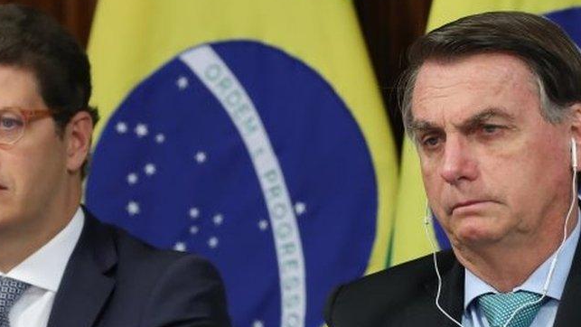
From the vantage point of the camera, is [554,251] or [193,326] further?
[193,326]

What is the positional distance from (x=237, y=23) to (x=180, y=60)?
0.17 m

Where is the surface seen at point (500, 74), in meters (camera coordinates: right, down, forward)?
(0.32, -0.14, 4.76)

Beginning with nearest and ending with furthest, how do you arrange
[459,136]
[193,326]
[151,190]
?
1. [459,136]
2. [193,326]
3. [151,190]

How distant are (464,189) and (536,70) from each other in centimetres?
23

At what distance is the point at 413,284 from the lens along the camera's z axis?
17.1 ft

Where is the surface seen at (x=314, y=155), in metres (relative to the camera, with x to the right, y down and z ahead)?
(0.06, -0.02, 7.45)

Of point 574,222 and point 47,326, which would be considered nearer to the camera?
point 574,222

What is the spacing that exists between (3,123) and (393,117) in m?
1.67

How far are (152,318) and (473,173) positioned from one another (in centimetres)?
131

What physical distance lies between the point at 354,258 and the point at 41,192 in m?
1.40

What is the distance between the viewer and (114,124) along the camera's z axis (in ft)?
25.2

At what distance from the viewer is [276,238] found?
753 centimetres

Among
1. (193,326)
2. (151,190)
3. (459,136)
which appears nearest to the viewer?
(459,136)

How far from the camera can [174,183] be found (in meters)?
7.67

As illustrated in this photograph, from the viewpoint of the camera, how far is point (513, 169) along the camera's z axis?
15.4ft

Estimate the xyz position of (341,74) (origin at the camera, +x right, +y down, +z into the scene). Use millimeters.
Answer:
(123, -216, 7446)

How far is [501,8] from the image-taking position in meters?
6.99

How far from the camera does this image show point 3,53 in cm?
619

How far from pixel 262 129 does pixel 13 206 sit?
158 centimetres

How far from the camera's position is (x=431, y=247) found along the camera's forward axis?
22.6 ft

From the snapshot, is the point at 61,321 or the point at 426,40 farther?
the point at 61,321

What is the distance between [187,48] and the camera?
773 centimetres
